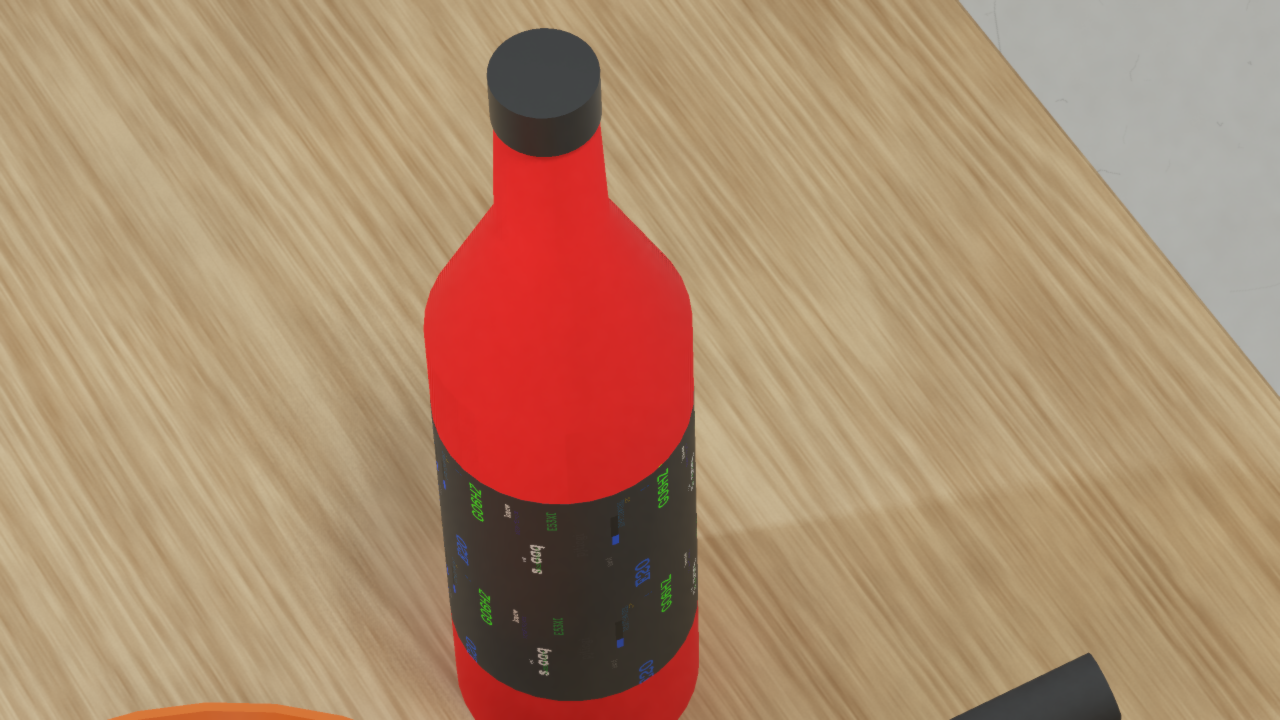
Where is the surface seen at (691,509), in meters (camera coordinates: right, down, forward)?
(0.015, 0.044, 1.484)

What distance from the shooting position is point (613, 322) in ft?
4.550

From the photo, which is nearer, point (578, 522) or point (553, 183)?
point (553, 183)

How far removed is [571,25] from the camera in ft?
5.634

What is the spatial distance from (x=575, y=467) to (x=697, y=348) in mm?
232

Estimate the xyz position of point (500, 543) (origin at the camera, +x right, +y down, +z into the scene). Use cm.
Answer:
(-4.0, 5.3, 145.6)

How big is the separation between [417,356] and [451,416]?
0.223 m

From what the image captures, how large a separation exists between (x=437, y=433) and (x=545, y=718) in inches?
4.99

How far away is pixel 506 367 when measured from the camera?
139.2 centimetres

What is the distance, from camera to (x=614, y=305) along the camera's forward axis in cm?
138.5

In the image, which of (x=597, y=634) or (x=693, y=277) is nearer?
(x=597, y=634)

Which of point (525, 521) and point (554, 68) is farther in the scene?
point (525, 521)

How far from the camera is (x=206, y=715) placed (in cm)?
151.6

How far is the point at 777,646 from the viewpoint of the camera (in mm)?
1577

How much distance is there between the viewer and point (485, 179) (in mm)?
1681

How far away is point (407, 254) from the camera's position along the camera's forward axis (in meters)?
1.665

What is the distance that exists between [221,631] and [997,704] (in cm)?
25.7
